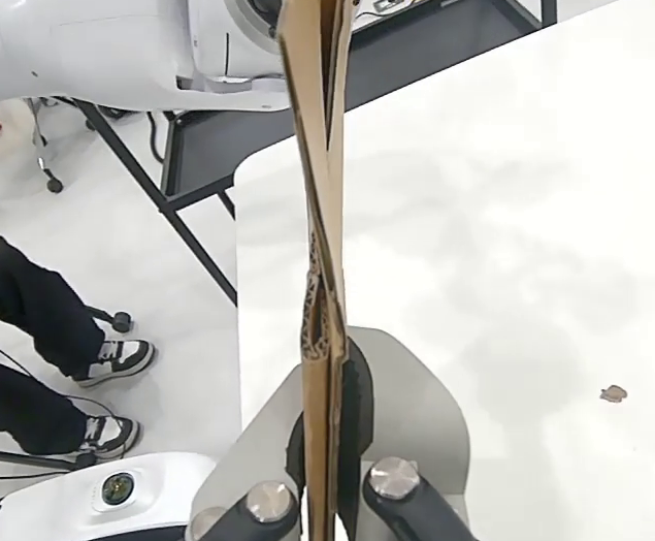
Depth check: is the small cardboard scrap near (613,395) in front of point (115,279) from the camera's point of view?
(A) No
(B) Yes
B
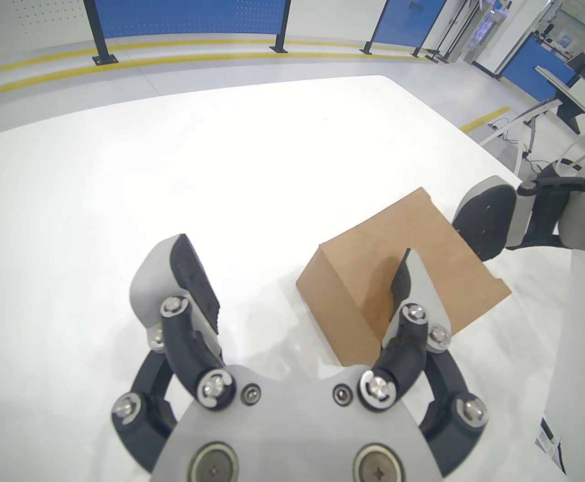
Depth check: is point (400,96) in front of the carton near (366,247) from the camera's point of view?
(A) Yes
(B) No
B
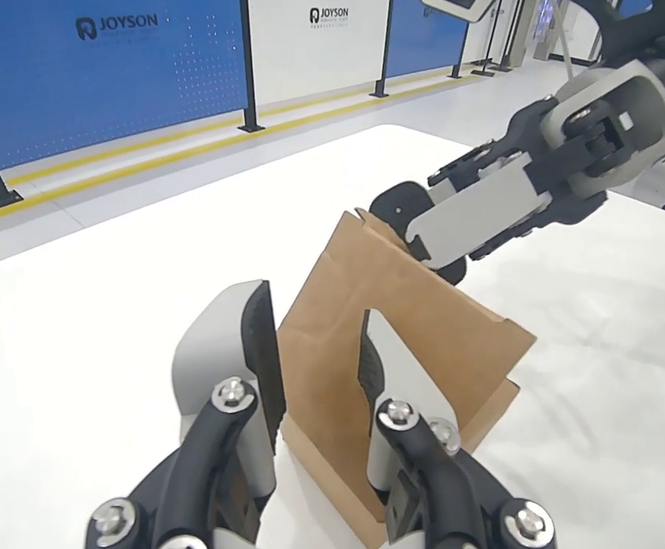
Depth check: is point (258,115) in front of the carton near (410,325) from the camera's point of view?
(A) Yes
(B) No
B
